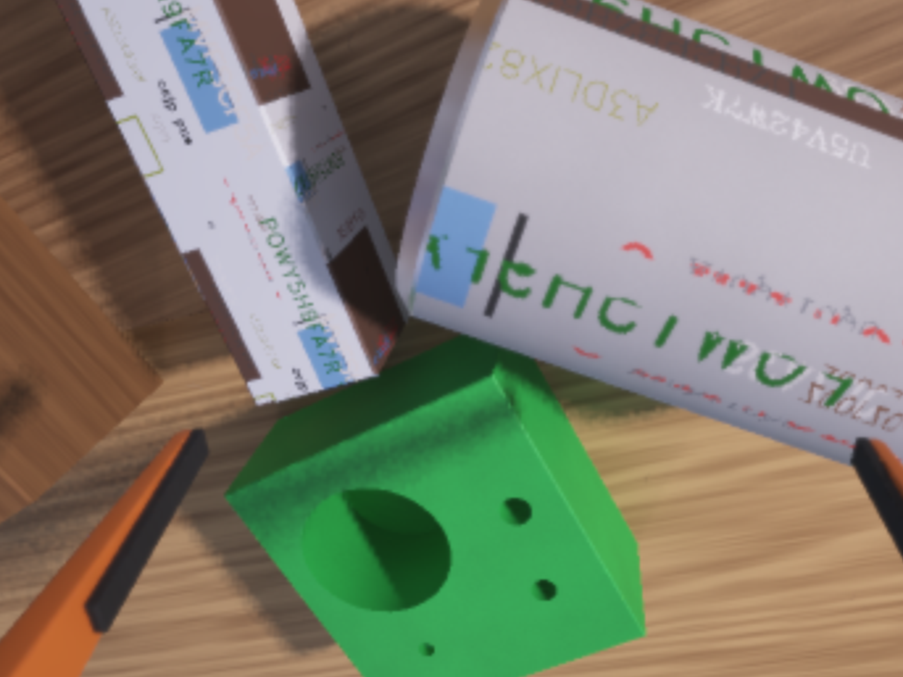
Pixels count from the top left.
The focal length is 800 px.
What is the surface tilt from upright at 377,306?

About 0 degrees

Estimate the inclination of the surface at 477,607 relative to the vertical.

About 90 degrees

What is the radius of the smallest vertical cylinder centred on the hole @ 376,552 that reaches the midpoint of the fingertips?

About 7.8 cm

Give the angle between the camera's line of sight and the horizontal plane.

About 65 degrees

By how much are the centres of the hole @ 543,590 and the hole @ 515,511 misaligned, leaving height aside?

About 2.5 cm

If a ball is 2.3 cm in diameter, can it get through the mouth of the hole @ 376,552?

Yes

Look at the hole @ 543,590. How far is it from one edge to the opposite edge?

About 0.7 cm

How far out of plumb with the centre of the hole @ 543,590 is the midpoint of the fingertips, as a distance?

About 7.5 cm

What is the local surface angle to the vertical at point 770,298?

About 89 degrees

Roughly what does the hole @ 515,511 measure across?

About 0.8 cm

